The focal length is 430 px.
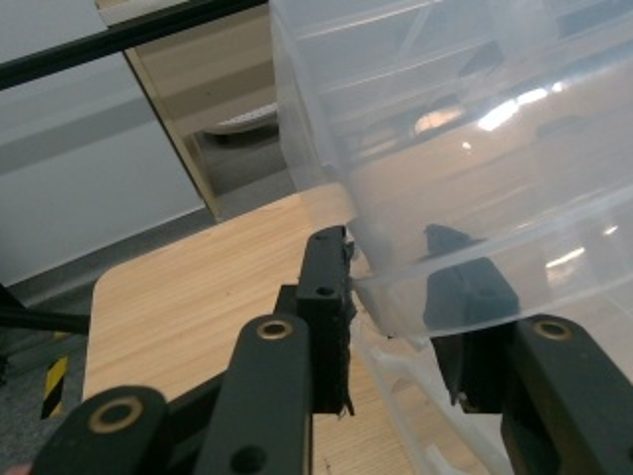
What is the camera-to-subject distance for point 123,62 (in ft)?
3.938

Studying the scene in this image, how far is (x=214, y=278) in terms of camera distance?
1.418ft

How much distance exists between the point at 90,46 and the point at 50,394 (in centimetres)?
86.9

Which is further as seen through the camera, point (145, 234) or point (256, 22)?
point (145, 234)

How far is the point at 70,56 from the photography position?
881mm

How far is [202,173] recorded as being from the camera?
1.559 meters

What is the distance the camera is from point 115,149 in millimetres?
1312

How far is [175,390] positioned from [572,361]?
1.110 feet

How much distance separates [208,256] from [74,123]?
102.1 cm

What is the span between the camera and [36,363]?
1250 mm

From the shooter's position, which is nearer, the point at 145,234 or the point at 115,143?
the point at 115,143

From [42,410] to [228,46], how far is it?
1.108 m

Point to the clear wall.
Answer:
[517, 149]

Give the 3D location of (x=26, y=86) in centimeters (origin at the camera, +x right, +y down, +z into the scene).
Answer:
(-75.1, -39.4, 115.7)

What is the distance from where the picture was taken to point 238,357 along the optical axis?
65 mm

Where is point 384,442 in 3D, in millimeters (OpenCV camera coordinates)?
(44, 132, 275)

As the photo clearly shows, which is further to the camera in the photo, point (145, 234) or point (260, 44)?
point (145, 234)

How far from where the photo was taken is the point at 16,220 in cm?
133.2
